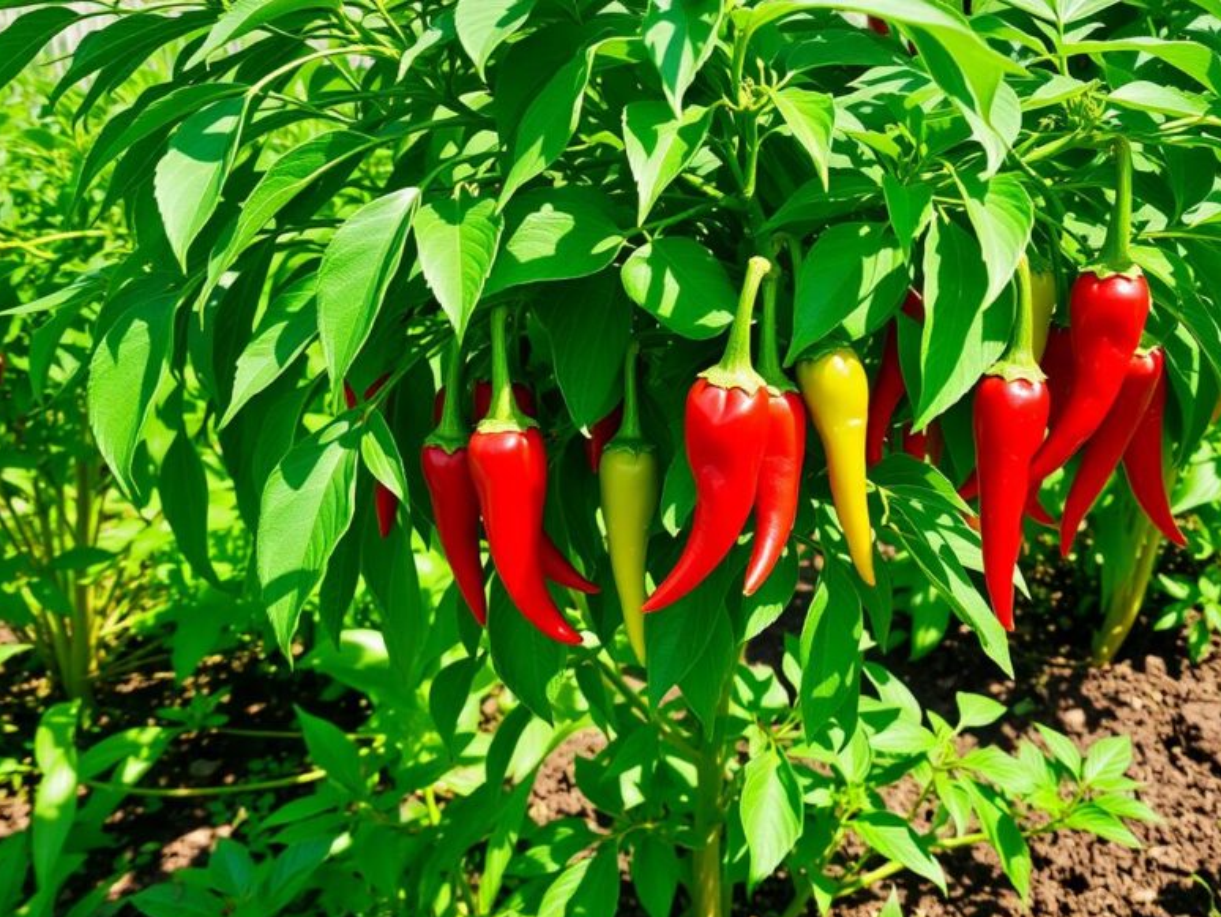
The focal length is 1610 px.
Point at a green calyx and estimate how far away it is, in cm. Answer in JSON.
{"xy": [740, 336], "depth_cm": 58.7}
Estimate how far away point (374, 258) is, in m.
0.558
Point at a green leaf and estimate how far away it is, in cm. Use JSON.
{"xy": [303, 521], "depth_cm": 59.1}
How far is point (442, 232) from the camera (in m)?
0.559
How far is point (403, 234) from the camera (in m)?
0.567
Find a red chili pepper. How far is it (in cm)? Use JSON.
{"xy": [1008, 450], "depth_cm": 63.6}
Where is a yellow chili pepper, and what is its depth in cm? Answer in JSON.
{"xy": [630, 513], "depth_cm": 64.9}
